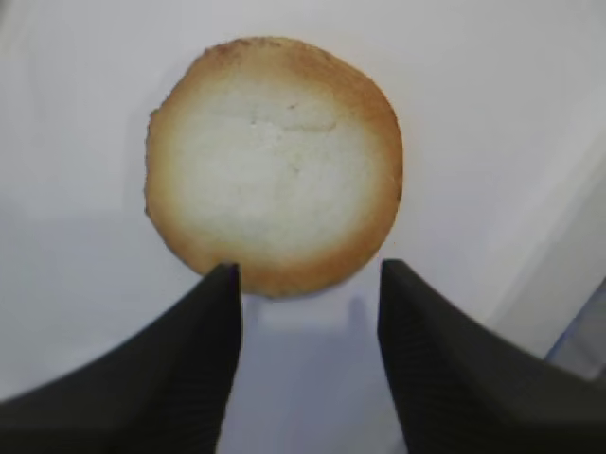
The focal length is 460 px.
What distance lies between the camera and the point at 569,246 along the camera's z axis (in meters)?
0.189

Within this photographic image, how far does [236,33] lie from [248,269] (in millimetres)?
88

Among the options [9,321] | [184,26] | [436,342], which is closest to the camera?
[436,342]

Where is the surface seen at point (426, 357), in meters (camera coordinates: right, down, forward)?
(0.022, 0.027, 0.082)

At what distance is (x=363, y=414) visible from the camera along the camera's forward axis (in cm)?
20.5

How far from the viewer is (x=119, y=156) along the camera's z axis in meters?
0.182

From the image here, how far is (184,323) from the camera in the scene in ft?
0.284

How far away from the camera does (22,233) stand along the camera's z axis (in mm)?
187

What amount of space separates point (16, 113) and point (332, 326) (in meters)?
0.150

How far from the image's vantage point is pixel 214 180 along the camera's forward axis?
166 millimetres

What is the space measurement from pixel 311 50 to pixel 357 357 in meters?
0.127

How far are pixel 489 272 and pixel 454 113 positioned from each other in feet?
0.219

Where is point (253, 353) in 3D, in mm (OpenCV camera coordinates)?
(-22, 63, 199)

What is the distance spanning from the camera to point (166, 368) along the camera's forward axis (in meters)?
0.070

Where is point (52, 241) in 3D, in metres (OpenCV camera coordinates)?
(-0.101, 0.014, 0.188)

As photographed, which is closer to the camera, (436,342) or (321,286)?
(436,342)

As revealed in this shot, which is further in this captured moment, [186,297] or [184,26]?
[184,26]

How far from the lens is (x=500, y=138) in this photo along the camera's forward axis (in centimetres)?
18.1

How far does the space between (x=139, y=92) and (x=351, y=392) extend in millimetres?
152

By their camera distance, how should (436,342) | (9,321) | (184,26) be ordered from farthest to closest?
1. (9,321)
2. (184,26)
3. (436,342)

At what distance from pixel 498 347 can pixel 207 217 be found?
0.115 metres

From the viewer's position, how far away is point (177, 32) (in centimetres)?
17.3

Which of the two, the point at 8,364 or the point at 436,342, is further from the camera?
the point at 8,364
